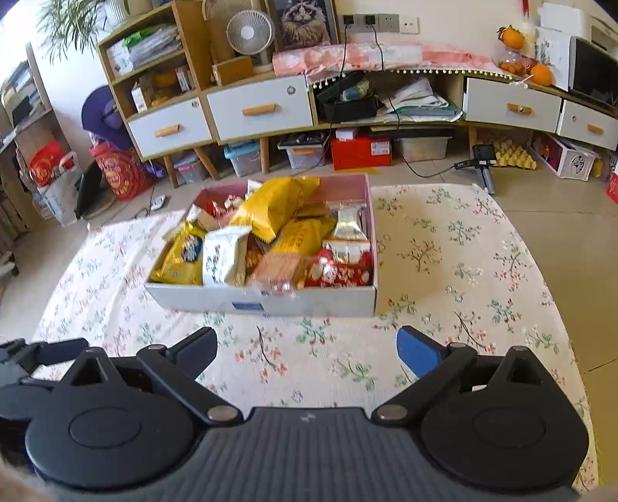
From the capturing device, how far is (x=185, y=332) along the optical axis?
0.976 ft

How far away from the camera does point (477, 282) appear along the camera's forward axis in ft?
0.912

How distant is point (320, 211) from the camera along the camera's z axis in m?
0.327

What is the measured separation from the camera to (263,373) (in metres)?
0.250

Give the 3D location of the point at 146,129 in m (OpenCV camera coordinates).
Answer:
(-0.658, -0.550, 0.958)

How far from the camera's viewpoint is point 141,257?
1.323ft

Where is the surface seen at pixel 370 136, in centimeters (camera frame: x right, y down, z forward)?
(23.6, -47.0, 97.7)

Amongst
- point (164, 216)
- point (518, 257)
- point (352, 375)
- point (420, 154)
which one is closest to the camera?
point (352, 375)

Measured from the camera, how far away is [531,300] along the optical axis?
246mm

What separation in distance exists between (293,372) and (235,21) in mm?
1124

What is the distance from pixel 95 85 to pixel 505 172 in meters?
1.992

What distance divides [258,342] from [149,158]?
1.151m

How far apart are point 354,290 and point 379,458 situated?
204 millimetres

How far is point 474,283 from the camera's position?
27.8 centimetres

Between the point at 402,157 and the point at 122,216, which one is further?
the point at 122,216

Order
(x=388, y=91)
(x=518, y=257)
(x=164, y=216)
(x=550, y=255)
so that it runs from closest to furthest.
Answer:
(x=518, y=257) → (x=164, y=216) → (x=550, y=255) → (x=388, y=91)

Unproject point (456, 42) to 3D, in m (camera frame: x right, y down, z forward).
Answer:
(0.633, -0.931, 0.820)

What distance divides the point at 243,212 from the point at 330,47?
2.917 ft

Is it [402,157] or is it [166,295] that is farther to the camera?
[402,157]

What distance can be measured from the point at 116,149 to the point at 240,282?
124.0 cm

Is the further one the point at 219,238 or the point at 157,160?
the point at 157,160

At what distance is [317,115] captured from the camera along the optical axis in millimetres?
932

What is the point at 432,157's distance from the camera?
102.5cm
